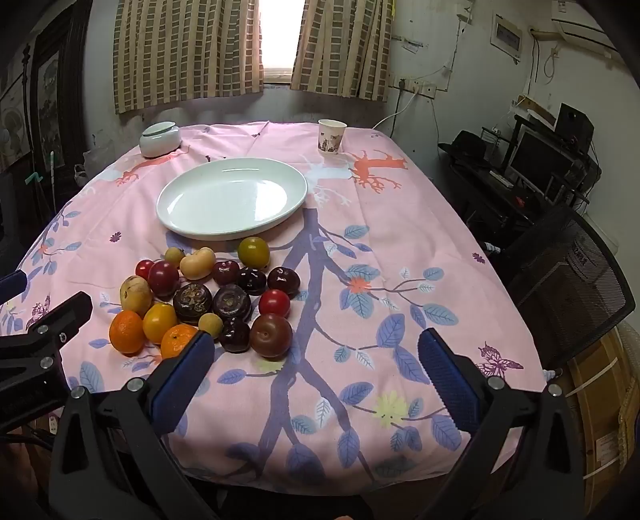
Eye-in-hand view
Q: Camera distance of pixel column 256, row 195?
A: 408 mm
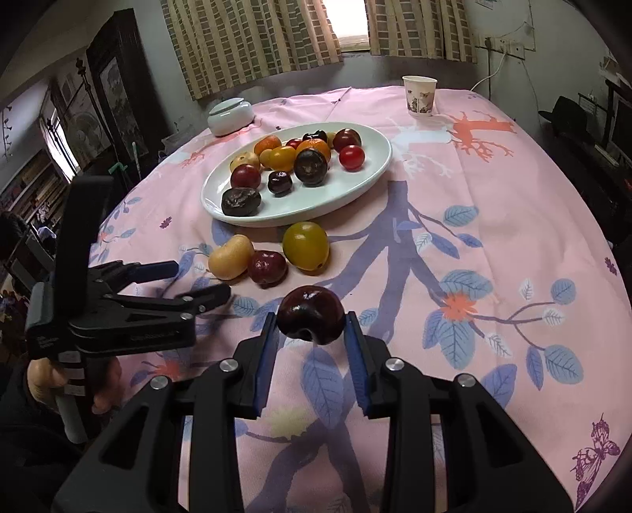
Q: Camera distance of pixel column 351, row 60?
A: 865 mm
